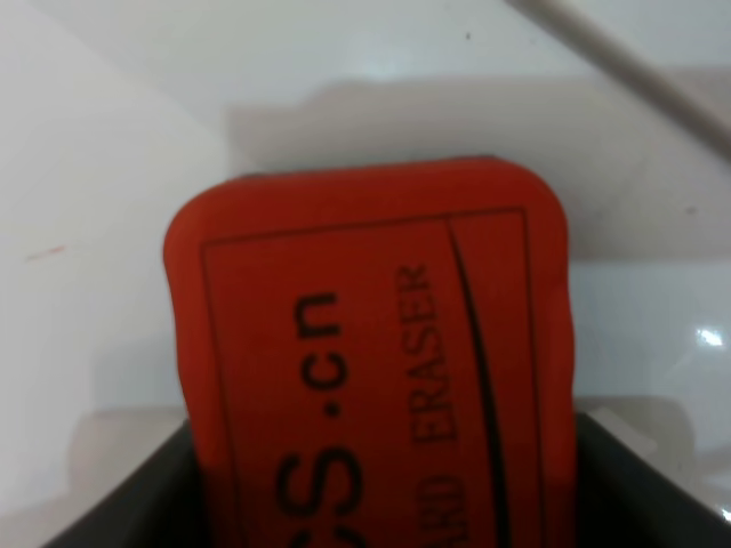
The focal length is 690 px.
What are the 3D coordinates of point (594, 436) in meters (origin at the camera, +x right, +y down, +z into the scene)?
(0.032, 0.022, 0.096)

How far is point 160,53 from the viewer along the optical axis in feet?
0.332

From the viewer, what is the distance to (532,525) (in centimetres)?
9.2

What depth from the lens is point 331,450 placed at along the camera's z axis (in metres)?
0.089

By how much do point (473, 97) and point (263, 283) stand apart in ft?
0.140

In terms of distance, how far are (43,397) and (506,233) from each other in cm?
8.0

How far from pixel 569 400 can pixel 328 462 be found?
1.28 inches

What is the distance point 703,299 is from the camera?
109mm

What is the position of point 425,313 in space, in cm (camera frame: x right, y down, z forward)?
(0.8, 0.4, 8.8)

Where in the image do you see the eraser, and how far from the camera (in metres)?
(372,354), 0.088 metres

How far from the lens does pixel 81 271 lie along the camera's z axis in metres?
0.109

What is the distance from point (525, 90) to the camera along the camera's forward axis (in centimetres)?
10.2

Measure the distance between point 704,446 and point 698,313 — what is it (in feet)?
0.077

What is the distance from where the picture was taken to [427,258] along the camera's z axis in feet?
0.287

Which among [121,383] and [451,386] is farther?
[121,383]

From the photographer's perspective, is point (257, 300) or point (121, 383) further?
point (121, 383)

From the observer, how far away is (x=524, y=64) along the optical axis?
0.332ft
